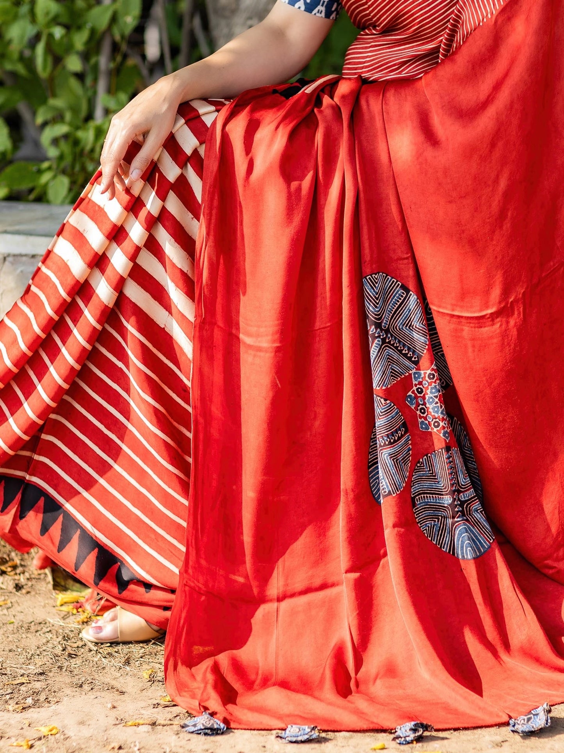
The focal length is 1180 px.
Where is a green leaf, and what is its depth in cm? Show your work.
Position in the image: (43, 58)
Edges: (43, 32), (44, 77)
Apparent size = sqrt((44 - 43)^2 + (77 - 32)^2) = 45 px
True size ≈ 8.0 cm
Depth = focal length * true size / apparent size = 1180 * 8.0 / 45 = 209.8 cm
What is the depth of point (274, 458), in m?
1.21
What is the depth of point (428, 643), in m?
1.14
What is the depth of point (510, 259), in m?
1.18
